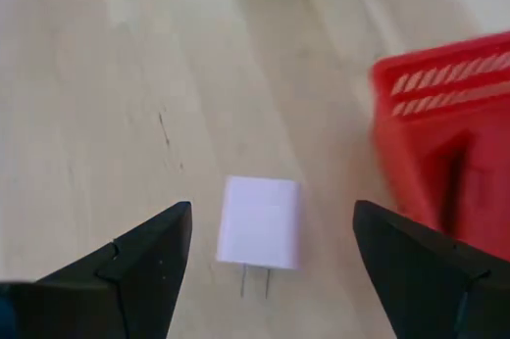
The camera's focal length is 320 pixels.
Prompt: State the up/down offset of the small white block from the gripper's pointing line in the end effector's frame. Answer in centimetres. Tell me briefly.
Response: Should be 2.8 cm down.

Prompt: tcp to the small white block along the approach axis, how far
Answer in centimetres. Tell me briefly.
Response: Approx. 4.1 cm.

Prompt: Where does the small white block sit laterally compared with the fingertips? Answer in centimetres. Answer in a sentence.
Response: It comes to 0.4 cm left.

